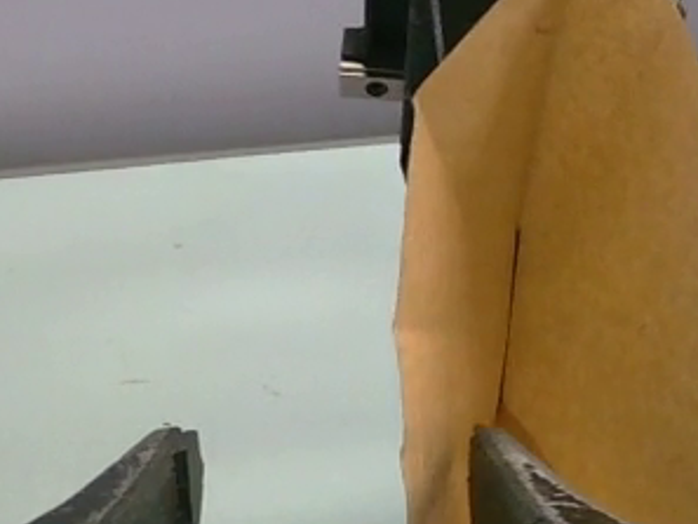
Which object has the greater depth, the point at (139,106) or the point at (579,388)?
the point at (139,106)

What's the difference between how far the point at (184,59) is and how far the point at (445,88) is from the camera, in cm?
72.5 cm

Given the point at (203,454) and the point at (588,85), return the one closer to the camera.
the point at (588,85)

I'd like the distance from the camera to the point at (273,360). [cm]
70.3 cm

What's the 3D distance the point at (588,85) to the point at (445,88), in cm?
2.1 cm

